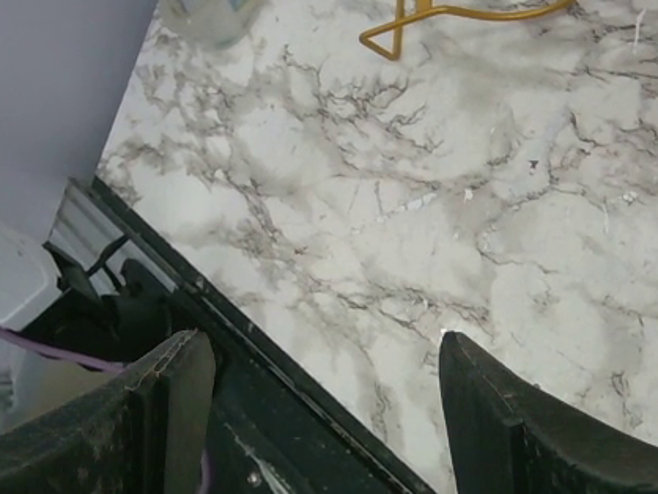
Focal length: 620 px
> How much distance separates the camera from pixel 110,29 in inches? Just the number.
29.1
> Which sits in front relative to the camera, pixel 126,158 or pixel 314,375?
pixel 314,375
> Say the depth of pixel 395,180. (in inches) Just the number.
17.6
